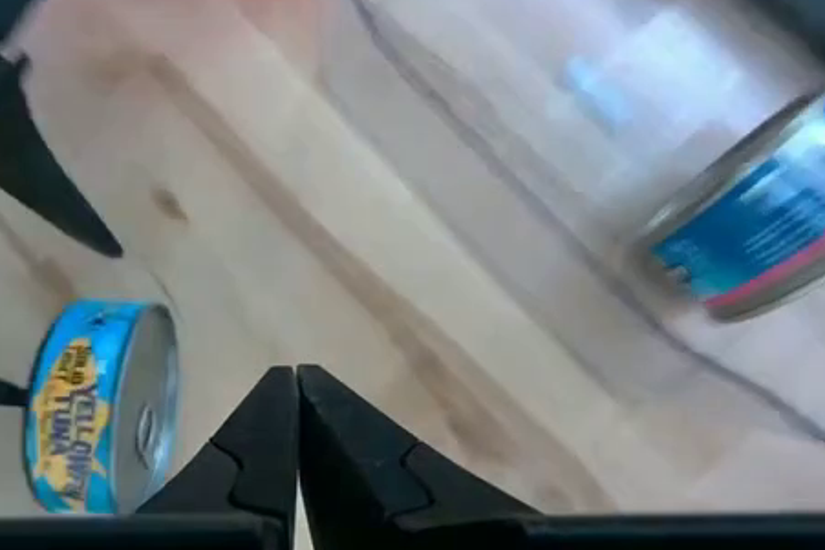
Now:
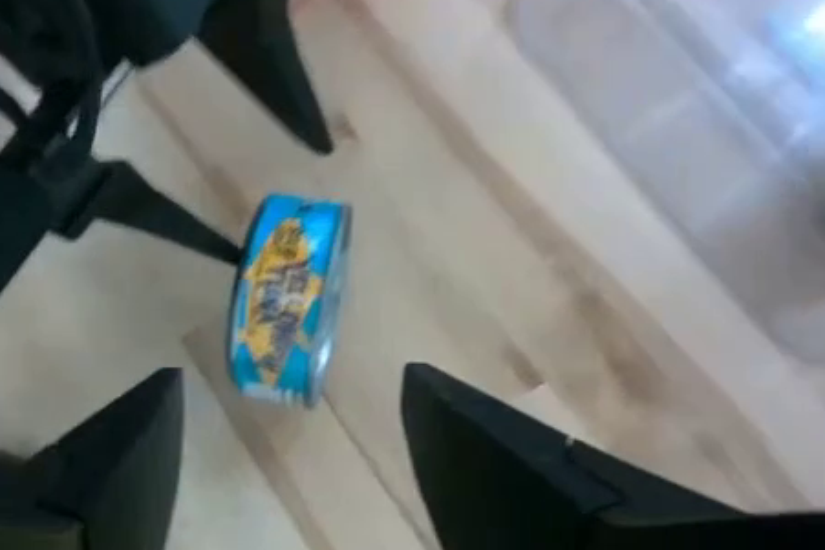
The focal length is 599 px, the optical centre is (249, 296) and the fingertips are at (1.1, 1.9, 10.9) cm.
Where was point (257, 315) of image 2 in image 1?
[49, 447]
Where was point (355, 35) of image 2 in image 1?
[174, 110]
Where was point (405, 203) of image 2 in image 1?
[237, 280]
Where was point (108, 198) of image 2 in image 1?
out of view
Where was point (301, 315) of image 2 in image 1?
[93, 443]
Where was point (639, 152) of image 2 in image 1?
[460, 209]
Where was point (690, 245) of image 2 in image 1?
[516, 297]
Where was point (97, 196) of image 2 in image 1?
out of view
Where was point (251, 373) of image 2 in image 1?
[58, 502]
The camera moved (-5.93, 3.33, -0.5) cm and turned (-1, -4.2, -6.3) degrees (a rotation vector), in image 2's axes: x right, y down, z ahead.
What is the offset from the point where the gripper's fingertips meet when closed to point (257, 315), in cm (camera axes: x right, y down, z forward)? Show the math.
Same point in image 1: (49, 447)
Lens distortion: small
With the camera's turn undone = (49, 447) rotated by (1, 4.2, 6.3) degrees = (83, 413)
Shift in x = 83 - 257 = -174 px
Pixels from centre = 83 - 249 = -166 px
Depth = (focal length * move right - pixels from centre * move ahead) / shift = (599 * (-5.93) - (-166) * (-0.5)) / (-174) = (-3552.07 - 83) / (-174) = -3635.07 / (-174) = 20.9 cm
Right of the camera = (x - centre x) * depth / focal length = (257 - 249) * 20.9 / 599 = 0.3 cm
Down from the camera = (y - centre y) * depth / focal length = (315 - 296) * 20.9 / 599 = 0.7 cm
Offset = (right, down, depth) - fingertips = (0.3, 0.7, 20.9) - (1.1, 1.9, 10.9) = (-0.8, -1.2, 10.0) cm
Would closing now pinch that exact spot? no
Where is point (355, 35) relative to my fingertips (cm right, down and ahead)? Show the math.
Same point in image 1: (174, 110)
Lens distortion: small
With the camera's turn undone = (174, 110) rotated by (1, 4.2, 6.3) degrees = (239, 95)
Shift in x = 239 - 355 = -116 px
Pixels from centre = 239 - 249 = -10 px
Depth = (focal length * move right - pixels from centre * move ahead) / shift = (599 * (-5.93) - (-10) * (-0.5)) / (-116) = (-3552.07 - 5) / (-116) = -3557.07 / (-116) = 30.7 cm
Right of the camera = (x - centre x) * depth / focal length = (355 - 249) * 30.7 / 599 = 5.4 cm
Down from the camera = (y - centre y) * depth / focal length = (35 - 296) * 30.7 / 599 = -13.4 cm
Offset = (right, down, depth) - fingertips = (5.4, -13.4, 30.7) - (1.1, 1.9, 10.9) = (4.3, -15.3, 19.8) cm
Would closing now pinch that exact spot? no
